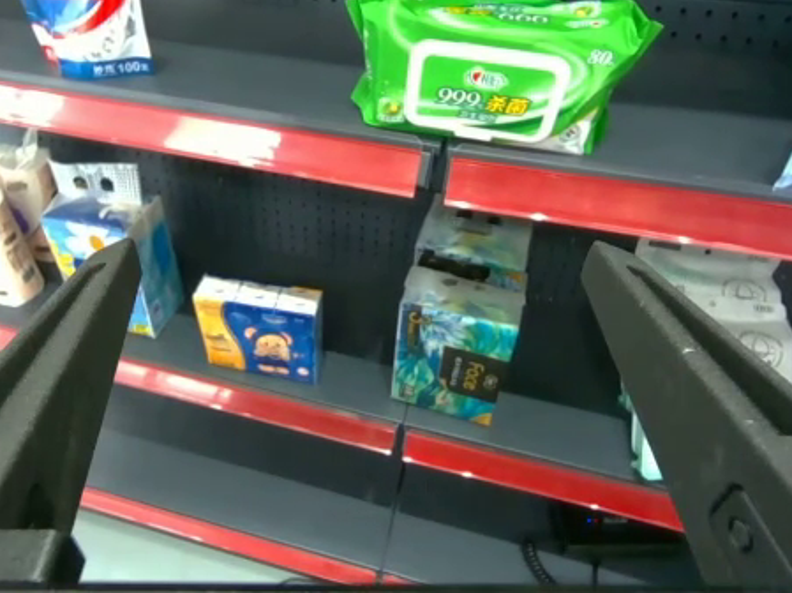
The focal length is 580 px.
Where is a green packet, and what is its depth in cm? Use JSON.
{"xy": [496, 66], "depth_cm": 42.1}
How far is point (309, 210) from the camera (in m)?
0.892
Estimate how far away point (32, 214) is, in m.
0.860
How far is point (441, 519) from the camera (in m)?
0.992
